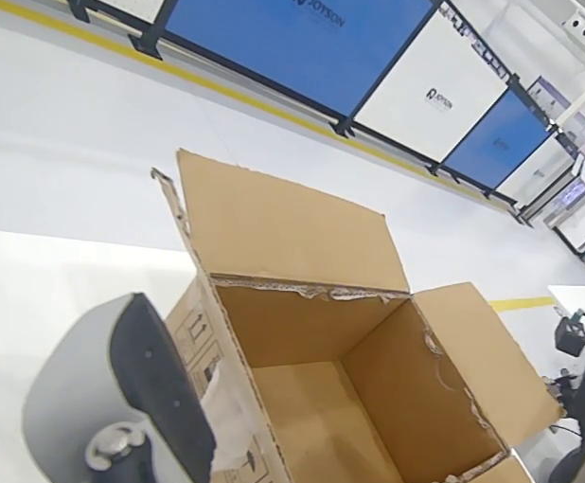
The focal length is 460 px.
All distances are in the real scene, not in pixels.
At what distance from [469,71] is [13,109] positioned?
10.047ft

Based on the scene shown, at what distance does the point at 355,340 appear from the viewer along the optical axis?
0.600m

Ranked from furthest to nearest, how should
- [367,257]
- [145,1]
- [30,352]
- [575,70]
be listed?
1. [575,70]
2. [145,1]
3. [367,257]
4. [30,352]

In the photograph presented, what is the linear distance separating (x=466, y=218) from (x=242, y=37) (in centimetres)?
245.4

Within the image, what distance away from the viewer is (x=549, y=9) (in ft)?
21.326

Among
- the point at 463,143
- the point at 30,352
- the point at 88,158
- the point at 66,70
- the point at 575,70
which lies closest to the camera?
the point at 30,352

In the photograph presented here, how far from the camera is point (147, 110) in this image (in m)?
2.089

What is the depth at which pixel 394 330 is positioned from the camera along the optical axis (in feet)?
1.804

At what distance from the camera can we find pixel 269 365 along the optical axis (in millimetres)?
554

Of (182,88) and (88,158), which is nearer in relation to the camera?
(88,158)

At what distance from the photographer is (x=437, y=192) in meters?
4.003

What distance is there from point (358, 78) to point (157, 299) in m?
2.901

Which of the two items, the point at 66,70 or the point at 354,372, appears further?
the point at 66,70

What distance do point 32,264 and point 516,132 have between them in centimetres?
474.7

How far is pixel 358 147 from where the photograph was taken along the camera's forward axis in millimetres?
3519

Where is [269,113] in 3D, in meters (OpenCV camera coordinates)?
(-0.128, -0.766, 2.918)

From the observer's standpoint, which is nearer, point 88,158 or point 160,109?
point 88,158

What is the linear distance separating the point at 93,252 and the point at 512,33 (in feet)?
24.521

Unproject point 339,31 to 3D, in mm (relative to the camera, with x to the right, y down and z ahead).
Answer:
(283, -1237, 2842)

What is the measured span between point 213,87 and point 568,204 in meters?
5.507

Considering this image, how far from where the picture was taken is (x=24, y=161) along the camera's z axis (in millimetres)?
1468

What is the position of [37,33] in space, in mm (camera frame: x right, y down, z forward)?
(-976, -792, 2018)

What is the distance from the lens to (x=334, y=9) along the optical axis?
273.2cm
